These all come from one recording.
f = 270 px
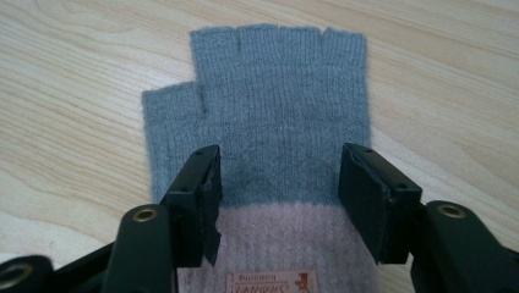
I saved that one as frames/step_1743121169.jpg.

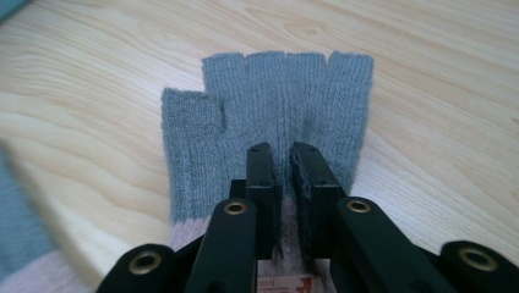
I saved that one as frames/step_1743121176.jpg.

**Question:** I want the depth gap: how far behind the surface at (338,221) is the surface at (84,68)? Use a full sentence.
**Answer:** Seen from the camera, the surface at (84,68) lies further off than the surface at (338,221) by about 14.2 centimeters.

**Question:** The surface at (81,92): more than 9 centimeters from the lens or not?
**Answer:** yes

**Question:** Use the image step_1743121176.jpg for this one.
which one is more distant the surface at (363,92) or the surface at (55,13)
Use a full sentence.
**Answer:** Of the surface at (363,92) and the surface at (55,13), the more remote from the camera is the surface at (55,13).

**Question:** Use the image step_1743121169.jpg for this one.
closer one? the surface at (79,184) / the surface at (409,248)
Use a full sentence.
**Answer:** Comparing how far the surface at (79,184) and the surface at (409,248) are from the camera, the nearer is the surface at (409,248).

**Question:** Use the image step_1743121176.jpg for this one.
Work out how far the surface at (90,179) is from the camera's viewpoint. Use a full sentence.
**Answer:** The surface at (90,179) appears at a camera distance of 16.8 centimeters.

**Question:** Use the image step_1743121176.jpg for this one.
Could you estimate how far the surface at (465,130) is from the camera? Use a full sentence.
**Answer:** From where the picture was taken, the surface at (465,130) is about 18.2 centimeters away.

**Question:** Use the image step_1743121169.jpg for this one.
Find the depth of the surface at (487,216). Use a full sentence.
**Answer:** The camera is separated from the surface at (487,216) by 11.6 centimeters.

